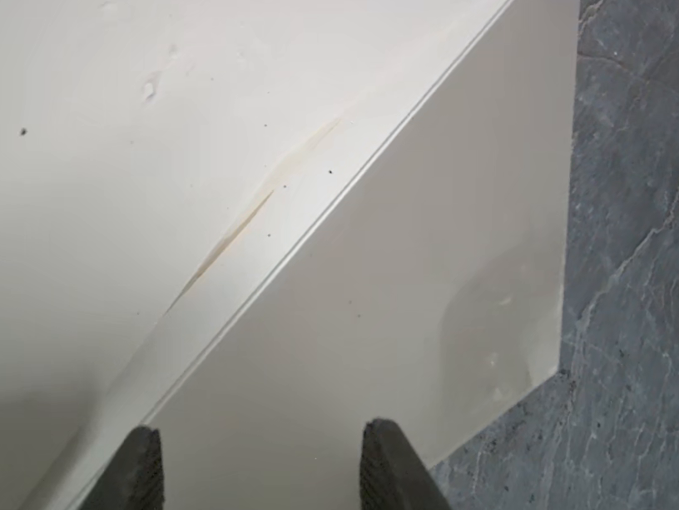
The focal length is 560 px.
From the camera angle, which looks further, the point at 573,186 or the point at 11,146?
the point at 573,186

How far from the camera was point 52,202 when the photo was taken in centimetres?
10.4

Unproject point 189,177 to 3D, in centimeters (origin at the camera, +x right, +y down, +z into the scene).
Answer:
(-3.3, -1.6, 11.9)

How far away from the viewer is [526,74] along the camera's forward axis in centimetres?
18.0

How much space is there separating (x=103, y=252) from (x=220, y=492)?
0.055 meters

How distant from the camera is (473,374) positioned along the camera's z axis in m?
0.167

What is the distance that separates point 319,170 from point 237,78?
0.097ft

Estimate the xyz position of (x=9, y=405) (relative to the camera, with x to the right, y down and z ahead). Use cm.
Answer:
(-6.2, 2.6, 10.3)

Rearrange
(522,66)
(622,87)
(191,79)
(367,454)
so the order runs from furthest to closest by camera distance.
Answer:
(622,87) > (522,66) > (191,79) > (367,454)

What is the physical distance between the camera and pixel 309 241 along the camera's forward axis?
0.450ft

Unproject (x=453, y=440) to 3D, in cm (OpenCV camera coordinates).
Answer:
(2.8, 4.3, 16.4)

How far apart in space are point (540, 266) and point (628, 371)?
49 mm

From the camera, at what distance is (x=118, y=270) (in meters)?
0.112

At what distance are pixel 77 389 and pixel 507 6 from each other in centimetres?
15.7

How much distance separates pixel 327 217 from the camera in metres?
0.140

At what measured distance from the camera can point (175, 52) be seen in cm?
11.6

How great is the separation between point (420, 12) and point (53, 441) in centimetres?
13.3

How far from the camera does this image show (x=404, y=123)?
15.2 centimetres

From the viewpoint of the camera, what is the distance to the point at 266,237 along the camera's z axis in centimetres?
13.1

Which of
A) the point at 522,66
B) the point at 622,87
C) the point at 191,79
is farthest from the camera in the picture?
the point at 622,87

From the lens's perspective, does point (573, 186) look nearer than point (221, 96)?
No

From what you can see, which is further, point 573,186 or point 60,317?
point 573,186

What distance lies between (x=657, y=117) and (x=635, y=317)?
69 millimetres
